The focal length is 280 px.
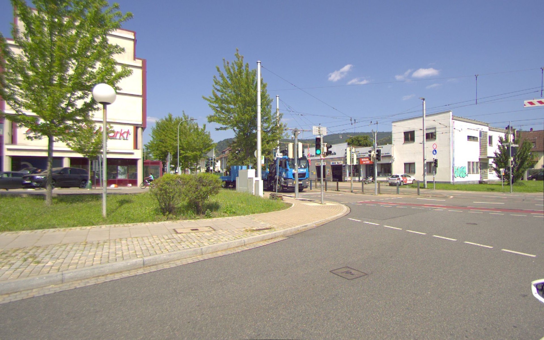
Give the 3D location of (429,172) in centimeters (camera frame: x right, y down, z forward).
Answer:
(2034, 0, 3640)

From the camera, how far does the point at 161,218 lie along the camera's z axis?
26.2 feet

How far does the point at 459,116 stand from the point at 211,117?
3210 cm

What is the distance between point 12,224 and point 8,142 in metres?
31.4

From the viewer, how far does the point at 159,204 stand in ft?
27.3

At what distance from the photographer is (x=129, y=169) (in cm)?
3553

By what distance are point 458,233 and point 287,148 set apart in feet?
36.0

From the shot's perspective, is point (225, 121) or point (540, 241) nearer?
point (540, 241)

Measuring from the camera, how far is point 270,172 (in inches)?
973

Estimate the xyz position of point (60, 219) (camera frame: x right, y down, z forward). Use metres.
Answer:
(-5.33, 1.13, 6.97)

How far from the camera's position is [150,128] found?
5814 cm

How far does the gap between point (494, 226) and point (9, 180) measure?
28504 mm

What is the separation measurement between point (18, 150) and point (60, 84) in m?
30.1

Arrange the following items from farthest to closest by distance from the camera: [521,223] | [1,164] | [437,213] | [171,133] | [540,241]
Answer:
[171,133] > [1,164] > [437,213] > [521,223] > [540,241]

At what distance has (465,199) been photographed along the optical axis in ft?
53.5

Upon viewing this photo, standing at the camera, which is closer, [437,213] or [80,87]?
[80,87]

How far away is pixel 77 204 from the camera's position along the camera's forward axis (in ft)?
28.5

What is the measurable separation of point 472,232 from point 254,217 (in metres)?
5.82

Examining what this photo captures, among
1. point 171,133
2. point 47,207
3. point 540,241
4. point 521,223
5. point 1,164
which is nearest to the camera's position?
point 540,241

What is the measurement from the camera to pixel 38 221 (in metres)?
6.56

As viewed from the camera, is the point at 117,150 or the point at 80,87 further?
the point at 117,150

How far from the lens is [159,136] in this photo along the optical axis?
47542 millimetres

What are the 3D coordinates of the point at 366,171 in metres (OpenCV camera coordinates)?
(16.80, -0.10, 50.93)
